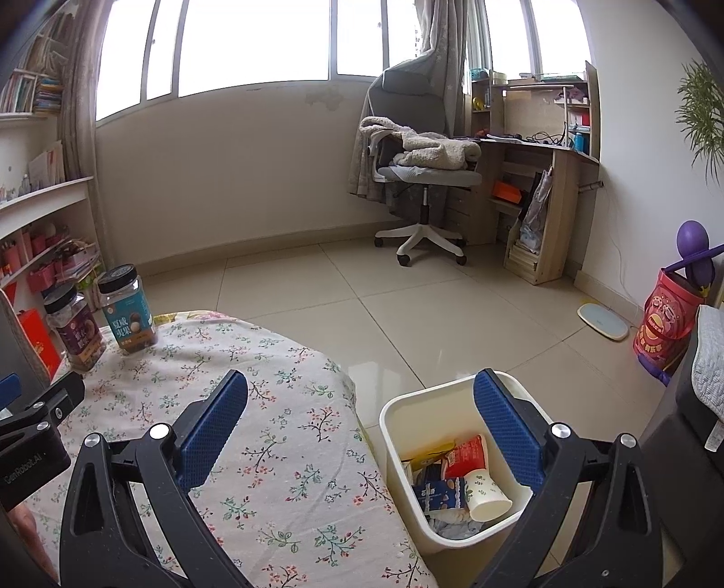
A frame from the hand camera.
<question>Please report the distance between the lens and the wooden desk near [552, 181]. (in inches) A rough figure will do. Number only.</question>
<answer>38</answer>
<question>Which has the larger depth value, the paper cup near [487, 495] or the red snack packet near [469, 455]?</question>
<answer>red snack packet</answer>
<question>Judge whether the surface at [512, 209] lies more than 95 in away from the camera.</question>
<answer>No</answer>
